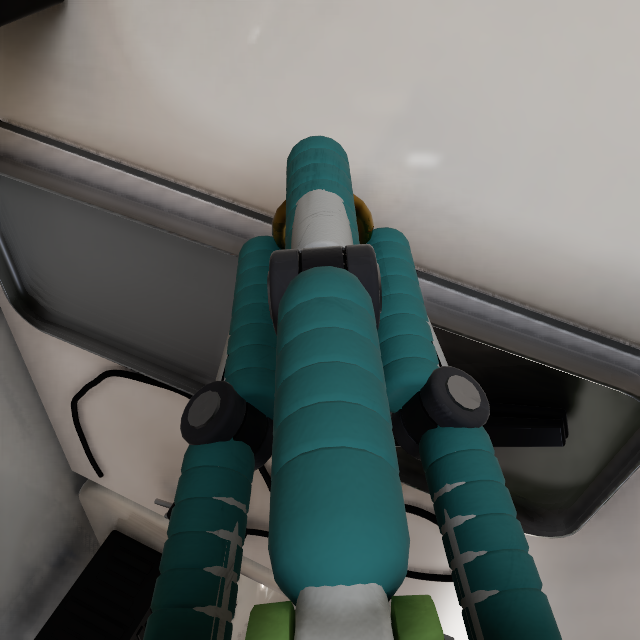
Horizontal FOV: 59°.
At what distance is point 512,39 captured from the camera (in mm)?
175

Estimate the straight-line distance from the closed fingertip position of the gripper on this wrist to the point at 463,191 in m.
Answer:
0.06

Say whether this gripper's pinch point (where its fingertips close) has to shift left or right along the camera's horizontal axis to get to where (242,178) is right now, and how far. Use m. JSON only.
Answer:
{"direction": "left", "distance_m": 0.027}

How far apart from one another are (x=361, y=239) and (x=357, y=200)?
0.035 feet

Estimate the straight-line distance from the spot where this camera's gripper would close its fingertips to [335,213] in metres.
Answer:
0.03

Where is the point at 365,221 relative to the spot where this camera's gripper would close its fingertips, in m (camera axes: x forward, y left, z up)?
(0.002, -0.010, 0.008)

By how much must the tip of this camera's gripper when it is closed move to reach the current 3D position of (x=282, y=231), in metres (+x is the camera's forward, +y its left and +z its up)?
(0.003, 0.010, 0.006)

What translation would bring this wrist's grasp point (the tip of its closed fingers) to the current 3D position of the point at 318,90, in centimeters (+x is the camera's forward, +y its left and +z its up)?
(5.1, 0.1, 5.9)

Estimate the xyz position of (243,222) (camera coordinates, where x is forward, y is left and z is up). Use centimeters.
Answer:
(21.2, 2.9, 3.7)

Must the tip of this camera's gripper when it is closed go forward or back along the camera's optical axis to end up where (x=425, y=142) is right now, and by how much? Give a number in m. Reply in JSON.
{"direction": "forward", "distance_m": 0.042}

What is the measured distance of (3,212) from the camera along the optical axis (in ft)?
0.88

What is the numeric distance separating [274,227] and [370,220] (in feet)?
0.07

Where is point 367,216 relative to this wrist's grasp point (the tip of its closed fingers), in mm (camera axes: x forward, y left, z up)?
(1, -10, 9)

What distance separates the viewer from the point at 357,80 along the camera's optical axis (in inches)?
7.14

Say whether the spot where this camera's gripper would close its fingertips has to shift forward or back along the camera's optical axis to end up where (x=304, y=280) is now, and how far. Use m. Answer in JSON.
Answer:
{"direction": "back", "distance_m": 0.054}

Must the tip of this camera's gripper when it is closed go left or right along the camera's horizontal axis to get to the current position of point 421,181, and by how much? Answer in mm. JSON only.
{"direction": "right", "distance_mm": 30}

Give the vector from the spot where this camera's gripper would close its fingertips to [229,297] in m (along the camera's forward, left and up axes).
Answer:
(0.110, 0.039, -0.006)

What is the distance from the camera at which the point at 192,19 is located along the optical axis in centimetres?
18.3

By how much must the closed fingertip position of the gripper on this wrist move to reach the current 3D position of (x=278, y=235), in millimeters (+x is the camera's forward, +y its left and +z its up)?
(4, 11, 5)
